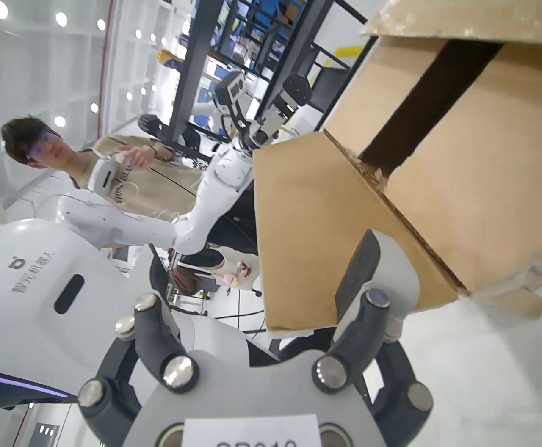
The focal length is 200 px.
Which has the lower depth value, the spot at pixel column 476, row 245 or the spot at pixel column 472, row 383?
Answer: spot at pixel column 476, row 245
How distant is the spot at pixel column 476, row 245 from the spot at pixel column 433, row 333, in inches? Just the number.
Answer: 7.7
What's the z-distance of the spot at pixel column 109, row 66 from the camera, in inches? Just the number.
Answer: 153.9
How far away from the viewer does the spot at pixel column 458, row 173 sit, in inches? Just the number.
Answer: 5.2
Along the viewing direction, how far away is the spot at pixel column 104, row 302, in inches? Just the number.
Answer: 13.0
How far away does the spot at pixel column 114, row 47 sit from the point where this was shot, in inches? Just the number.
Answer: 146.6
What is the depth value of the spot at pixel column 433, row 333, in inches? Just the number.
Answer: 9.6
